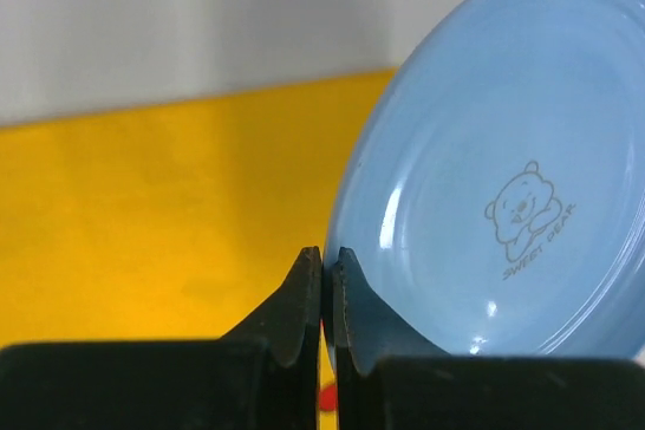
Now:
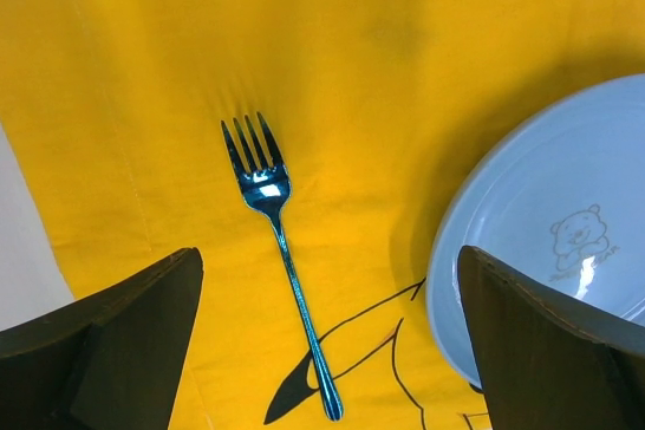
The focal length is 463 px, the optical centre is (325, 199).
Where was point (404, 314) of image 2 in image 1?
out of view
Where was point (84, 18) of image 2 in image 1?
out of view
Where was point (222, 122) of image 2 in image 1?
hidden
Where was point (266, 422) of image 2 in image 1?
out of view
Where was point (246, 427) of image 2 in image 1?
out of view
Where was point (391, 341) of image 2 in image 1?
out of view
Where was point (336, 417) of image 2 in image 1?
out of view
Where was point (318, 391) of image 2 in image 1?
out of view
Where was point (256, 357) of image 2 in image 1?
out of view
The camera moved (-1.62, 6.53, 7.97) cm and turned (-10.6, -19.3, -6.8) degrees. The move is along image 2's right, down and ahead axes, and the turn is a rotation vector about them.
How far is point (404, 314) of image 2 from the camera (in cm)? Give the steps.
Same point in image 1: out of view, so can't triangulate
Depth by eye ≈ 27.0 cm
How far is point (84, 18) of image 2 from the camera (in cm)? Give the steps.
Same point in image 1: out of view, so can't triangulate
Depth by eye ≈ 17.9 cm
